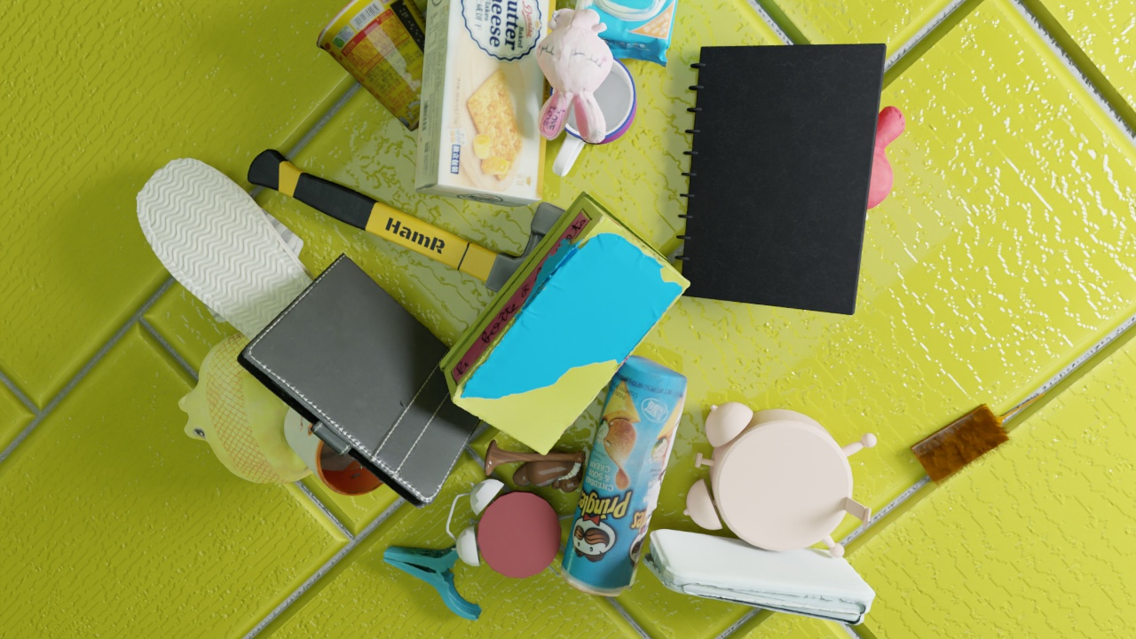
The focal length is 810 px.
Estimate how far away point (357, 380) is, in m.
0.74
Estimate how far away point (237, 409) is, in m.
0.80
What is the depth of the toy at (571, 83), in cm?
68.0
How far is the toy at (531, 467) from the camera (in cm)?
82.3
